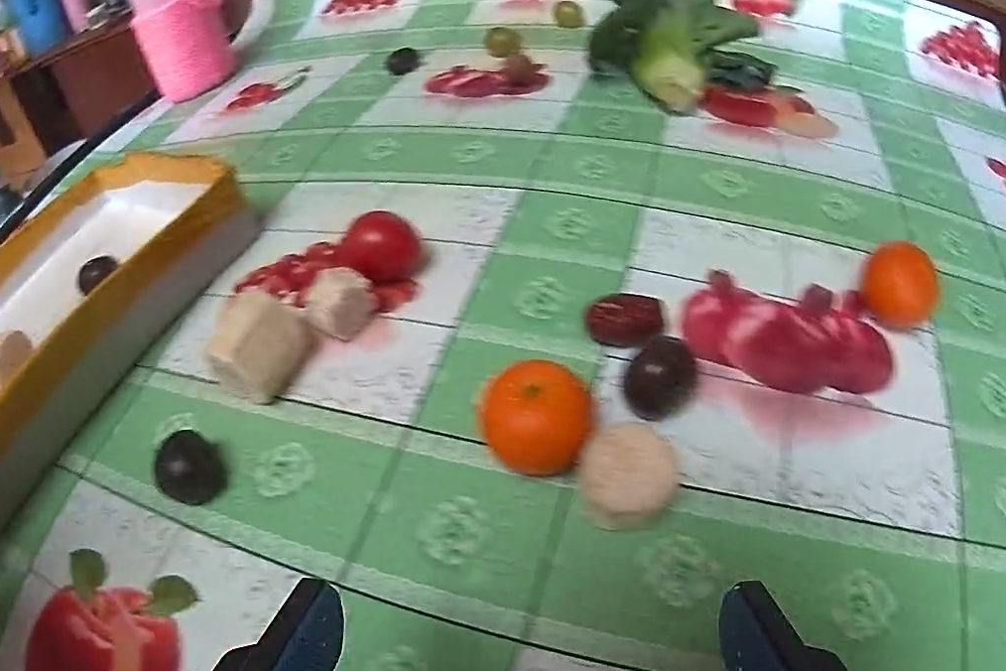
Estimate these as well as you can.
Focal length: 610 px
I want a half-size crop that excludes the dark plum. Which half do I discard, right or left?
Right
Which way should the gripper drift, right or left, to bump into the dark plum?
Right
